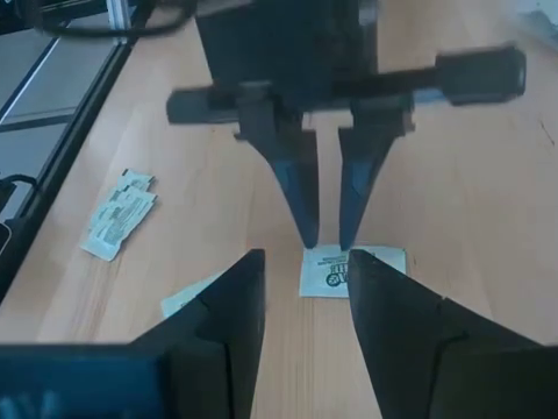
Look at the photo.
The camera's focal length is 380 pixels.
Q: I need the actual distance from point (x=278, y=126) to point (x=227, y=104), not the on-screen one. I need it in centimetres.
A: Just about 3.3 cm.
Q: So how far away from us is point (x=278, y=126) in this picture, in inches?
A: 7.6 in, roughly.
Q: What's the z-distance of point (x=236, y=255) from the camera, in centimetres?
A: It's roughly 25.6 cm from the lens.
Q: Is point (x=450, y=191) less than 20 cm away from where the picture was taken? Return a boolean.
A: false
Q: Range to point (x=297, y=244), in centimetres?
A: Somewhere near 25.2 cm.
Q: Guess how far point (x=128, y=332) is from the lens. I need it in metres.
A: 0.239 m from the camera.
